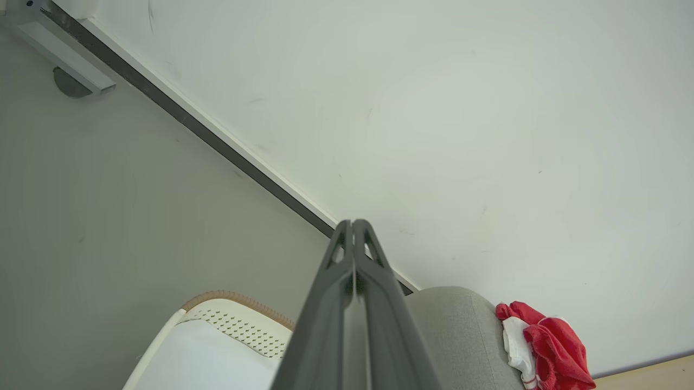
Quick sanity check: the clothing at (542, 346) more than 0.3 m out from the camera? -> yes
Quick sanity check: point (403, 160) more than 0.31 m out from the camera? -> yes
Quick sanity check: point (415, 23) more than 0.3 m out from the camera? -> yes
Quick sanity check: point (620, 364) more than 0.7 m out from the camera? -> yes
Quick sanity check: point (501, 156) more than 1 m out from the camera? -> no
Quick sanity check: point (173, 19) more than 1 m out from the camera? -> no
